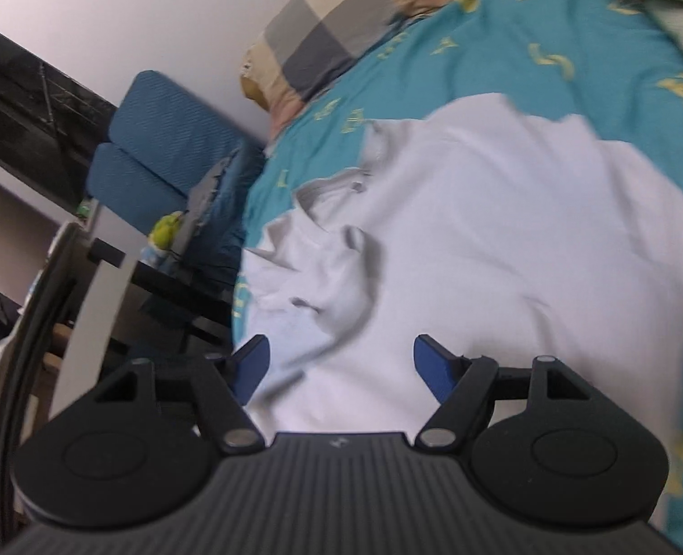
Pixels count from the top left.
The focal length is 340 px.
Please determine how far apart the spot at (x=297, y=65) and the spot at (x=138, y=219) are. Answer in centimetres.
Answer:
106.4 cm
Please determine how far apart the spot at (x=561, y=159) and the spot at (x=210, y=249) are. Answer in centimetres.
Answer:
102.4 cm
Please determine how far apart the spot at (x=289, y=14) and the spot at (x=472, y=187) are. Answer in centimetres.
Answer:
83.6 cm
